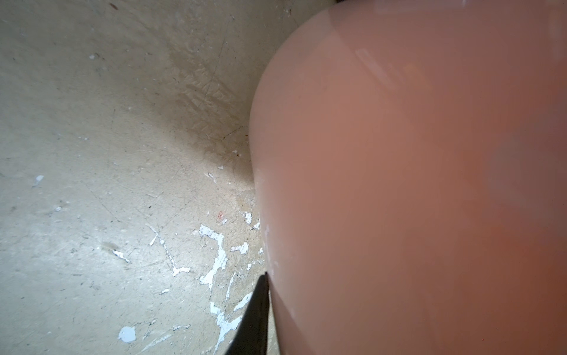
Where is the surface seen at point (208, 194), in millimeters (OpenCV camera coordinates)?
(-71, 18, 192)

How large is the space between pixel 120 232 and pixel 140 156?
5.8 centimetres

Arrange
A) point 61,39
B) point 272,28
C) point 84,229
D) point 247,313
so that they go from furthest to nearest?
point 272,28
point 84,229
point 61,39
point 247,313

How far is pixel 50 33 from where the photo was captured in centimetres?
11.3

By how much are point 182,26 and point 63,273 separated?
0.612ft

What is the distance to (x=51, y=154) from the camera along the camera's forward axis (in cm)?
12.2

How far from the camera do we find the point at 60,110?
12.1 cm

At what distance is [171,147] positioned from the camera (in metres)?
0.163

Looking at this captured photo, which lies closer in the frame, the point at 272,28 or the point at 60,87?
the point at 60,87

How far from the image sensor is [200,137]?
0.578ft

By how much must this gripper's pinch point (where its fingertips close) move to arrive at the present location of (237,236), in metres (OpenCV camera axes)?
(-0.050, 0.015, 0.128)

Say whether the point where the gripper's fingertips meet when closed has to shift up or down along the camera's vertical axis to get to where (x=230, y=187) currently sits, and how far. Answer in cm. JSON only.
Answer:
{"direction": "up", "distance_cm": 3.8}

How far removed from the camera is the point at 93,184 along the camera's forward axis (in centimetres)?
13.7

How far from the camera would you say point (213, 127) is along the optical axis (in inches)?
7.14

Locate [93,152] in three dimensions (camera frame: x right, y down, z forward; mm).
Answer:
(-127, -14, 134)

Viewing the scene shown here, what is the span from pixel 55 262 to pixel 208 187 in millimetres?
109

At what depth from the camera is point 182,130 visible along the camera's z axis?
0.166m

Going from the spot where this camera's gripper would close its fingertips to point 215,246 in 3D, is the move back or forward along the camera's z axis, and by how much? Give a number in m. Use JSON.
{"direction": "forward", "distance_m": 0.113}

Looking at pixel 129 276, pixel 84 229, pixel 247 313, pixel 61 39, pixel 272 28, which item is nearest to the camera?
pixel 247 313

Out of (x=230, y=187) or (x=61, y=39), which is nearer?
(x=61, y=39)

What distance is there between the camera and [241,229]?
0.738 feet

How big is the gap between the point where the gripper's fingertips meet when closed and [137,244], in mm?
136

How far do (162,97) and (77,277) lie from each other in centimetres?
13.7

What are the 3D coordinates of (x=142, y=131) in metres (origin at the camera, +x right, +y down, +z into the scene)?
(-0.105, -0.030, 0.149)

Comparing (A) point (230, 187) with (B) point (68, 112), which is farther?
(A) point (230, 187)

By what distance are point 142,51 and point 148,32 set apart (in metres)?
0.013

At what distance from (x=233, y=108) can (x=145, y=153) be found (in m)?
0.082
